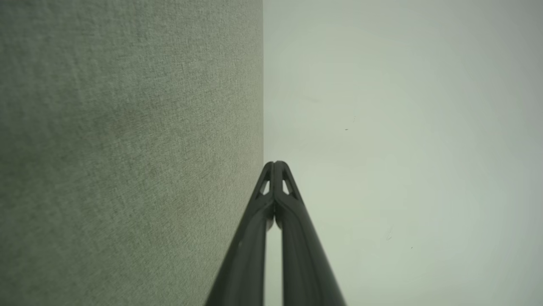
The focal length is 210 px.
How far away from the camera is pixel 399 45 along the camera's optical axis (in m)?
0.392

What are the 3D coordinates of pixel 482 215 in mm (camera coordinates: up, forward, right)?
(-125, 468, 520)

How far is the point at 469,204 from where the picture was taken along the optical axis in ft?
1.517

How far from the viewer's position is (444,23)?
1.203ft

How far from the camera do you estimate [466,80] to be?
1.281 feet

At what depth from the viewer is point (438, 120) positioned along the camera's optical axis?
16.59 inches

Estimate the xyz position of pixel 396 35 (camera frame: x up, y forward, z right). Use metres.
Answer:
(0.253, 0.387, 0.249)

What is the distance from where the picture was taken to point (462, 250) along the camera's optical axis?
50.1cm

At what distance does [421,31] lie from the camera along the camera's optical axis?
37.8cm

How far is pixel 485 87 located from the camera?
390 millimetres

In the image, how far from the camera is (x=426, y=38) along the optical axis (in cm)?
37.9

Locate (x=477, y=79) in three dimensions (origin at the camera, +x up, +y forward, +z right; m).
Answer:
(0.173, 0.388, 0.422)
